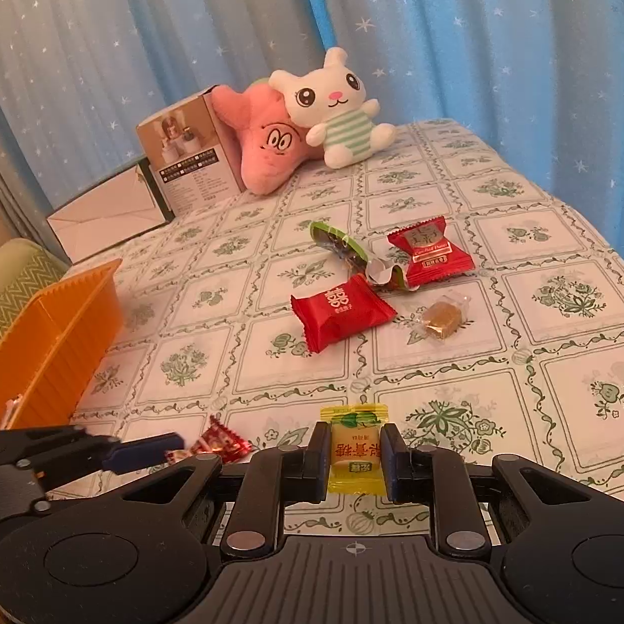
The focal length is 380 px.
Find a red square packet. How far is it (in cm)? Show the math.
Pixel: (349, 309)
Opposite edges: (303, 325), (376, 295)
Span in the image = sqrt((376 - 303)^2 + (325 - 295)^2) = 79 px
Actual span: about 5.6 cm
Distance from the camera = focal length * actual span / span in the image = 380 * 5.6 / 79 = 26.9 cm
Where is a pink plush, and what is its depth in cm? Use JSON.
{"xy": [274, 143], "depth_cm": 50.1}
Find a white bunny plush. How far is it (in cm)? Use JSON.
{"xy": [324, 100], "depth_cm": 43.9}
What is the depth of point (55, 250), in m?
1.161
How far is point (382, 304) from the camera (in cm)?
26.9
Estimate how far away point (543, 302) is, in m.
0.238
